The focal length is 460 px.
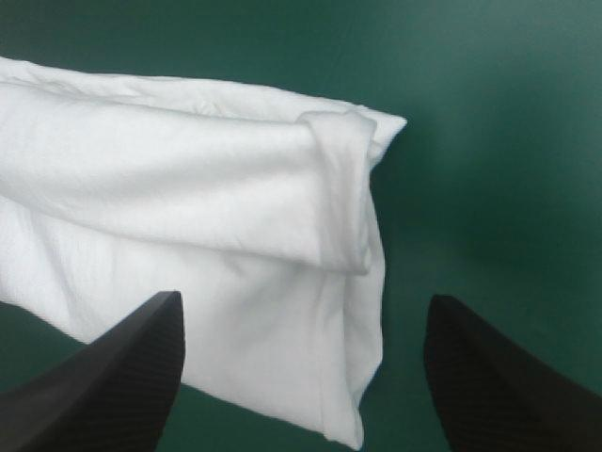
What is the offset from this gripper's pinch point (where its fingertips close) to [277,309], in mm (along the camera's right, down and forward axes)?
(-9, 6, 48)

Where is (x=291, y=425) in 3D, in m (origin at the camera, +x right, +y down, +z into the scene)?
(-0.004, 0.095, 0.201)

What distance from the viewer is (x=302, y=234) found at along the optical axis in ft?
0.488

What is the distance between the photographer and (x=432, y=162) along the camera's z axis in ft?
0.509

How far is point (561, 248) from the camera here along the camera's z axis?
144 millimetres

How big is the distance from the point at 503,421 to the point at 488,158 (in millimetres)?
88

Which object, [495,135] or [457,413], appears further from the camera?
[495,135]

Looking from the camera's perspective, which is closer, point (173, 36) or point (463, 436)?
point (463, 436)

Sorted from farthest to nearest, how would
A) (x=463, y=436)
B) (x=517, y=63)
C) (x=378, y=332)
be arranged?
(x=378, y=332), (x=517, y=63), (x=463, y=436)

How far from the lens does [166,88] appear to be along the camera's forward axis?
0.190 metres

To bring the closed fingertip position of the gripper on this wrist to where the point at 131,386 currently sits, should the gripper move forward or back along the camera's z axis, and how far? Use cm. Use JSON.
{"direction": "back", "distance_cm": 3.3}

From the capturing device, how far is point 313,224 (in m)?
0.146

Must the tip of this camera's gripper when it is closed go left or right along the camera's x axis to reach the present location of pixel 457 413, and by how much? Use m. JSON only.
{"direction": "right", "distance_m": 0.033}

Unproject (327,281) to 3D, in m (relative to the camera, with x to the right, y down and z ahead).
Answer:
(0.010, 0.027, 0.162)

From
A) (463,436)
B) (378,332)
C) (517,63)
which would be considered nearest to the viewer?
(463,436)

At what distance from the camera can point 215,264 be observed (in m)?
0.175

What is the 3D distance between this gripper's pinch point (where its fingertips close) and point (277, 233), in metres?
0.038

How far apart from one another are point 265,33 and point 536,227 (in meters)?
0.114

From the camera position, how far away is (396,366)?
17.5 centimetres

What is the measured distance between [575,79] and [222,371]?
15.6 cm

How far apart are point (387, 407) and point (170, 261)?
0.101m

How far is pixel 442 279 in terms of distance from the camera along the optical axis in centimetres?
16.1

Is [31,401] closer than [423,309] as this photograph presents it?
Yes

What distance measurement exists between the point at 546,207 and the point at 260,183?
89mm

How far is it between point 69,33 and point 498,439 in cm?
22.2

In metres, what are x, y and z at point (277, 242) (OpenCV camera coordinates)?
(-0.008, 0.013, 0.153)

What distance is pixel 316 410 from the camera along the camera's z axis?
0.555ft
